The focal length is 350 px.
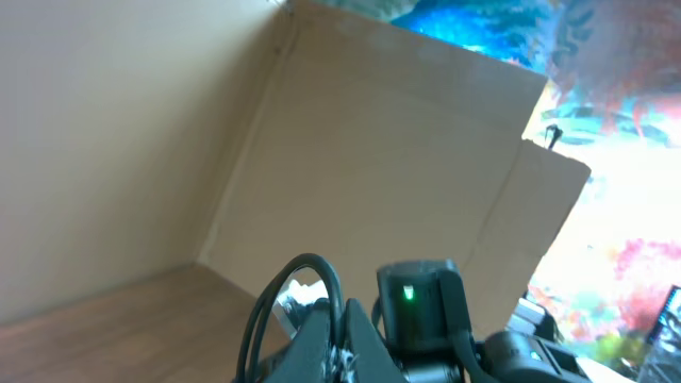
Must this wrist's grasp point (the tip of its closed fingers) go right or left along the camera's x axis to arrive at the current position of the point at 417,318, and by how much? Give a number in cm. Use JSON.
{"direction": "right", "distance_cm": 6.1}

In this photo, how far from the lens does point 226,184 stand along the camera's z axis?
38.22 inches

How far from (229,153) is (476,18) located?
6.346 feet

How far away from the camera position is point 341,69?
871 mm

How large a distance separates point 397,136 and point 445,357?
0.62 m

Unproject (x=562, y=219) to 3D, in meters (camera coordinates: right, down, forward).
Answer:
(0.468, 0.058, 0.725)

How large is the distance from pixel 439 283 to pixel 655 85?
233.6cm

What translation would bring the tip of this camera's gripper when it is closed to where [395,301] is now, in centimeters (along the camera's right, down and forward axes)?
(4.4, 5.3, 18.0)

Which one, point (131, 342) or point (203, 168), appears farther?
point (203, 168)

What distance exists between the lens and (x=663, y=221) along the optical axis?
6.101 feet

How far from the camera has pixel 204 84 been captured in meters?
0.74

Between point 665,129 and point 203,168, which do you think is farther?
point 665,129

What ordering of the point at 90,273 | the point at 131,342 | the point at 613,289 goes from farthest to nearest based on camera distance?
1. the point at 613,289
2. the point at 90,273
3. the point at 131,342

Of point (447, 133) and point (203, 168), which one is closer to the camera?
point (447, 133)

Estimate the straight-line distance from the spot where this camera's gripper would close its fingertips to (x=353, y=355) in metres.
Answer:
0.03

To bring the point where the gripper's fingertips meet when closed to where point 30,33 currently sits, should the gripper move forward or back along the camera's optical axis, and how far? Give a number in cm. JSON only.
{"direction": "forward", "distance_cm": 34.1}

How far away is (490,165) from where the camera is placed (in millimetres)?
768

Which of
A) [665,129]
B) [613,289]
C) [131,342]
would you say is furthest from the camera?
[613,289]

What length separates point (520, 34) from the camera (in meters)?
2.05

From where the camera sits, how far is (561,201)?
725 mm

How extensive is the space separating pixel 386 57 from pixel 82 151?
0.65 metres

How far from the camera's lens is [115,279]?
2.433 feet

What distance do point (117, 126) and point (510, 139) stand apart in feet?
2.55

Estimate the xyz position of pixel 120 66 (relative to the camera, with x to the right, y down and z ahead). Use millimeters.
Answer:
(-361, -206, 559)

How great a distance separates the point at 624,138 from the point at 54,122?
2.45m

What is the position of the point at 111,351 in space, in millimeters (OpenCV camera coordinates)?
(-400, 277, 593)

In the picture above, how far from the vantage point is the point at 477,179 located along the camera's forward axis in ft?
2.55
